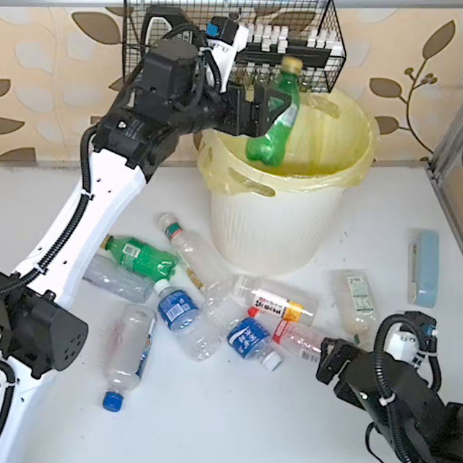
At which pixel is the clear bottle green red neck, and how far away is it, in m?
(195, 257), 1.026 m
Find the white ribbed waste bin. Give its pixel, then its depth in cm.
(277, 228), 91.6 cm
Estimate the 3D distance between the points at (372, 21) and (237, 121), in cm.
48.3
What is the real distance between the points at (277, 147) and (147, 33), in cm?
27.1
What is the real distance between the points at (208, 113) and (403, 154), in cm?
74.9
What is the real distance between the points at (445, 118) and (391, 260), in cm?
35.7
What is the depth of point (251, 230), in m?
0.930
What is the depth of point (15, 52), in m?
1.038
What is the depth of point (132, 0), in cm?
92.3
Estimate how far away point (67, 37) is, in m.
1.010
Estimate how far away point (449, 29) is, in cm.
99.4
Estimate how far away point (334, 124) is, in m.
0.961
